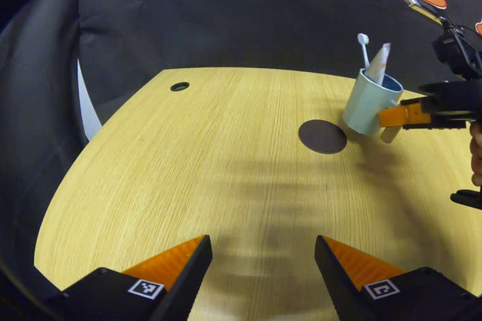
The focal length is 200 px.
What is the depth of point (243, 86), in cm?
48.9
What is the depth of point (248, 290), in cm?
18.8
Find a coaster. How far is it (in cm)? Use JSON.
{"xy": [322, 136], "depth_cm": 36.9}
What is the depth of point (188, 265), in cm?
9.8
